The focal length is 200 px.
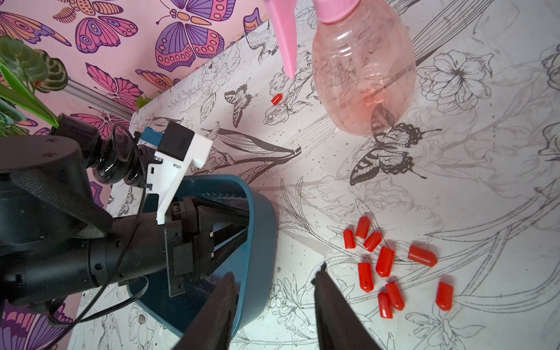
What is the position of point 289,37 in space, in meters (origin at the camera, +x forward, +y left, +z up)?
(0.122, -0.009, 0.078)

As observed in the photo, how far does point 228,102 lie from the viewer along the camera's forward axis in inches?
15.20

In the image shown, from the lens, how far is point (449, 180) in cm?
17.0

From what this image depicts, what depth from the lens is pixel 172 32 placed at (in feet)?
1.500

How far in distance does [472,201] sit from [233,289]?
0.635 feet

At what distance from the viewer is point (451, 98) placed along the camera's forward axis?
185 millimetres

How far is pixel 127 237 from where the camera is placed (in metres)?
0.168

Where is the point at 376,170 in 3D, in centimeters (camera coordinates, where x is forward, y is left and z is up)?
(20.4, -10.6, 0.1)

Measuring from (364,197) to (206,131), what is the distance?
322 mm

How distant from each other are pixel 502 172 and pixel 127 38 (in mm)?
695

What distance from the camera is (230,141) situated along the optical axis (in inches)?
13.74

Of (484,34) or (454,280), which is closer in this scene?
(454,280)

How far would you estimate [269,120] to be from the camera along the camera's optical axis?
311 millimetres

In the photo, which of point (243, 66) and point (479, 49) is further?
point (243, 66)

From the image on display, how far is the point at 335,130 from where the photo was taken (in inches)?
9.55

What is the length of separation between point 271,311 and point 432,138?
0.781 feet

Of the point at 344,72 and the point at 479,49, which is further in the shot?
the point at 479,49

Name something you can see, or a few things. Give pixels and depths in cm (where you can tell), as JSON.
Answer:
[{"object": "pink spray bottle", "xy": [363, 75], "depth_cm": 15.1}, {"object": "box wall", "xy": [260, 230]}]
